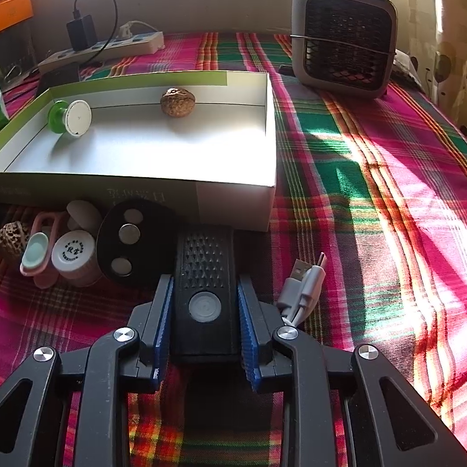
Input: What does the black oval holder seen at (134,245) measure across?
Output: about 40mm
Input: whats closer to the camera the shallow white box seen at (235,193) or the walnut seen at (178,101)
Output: the shallow white box
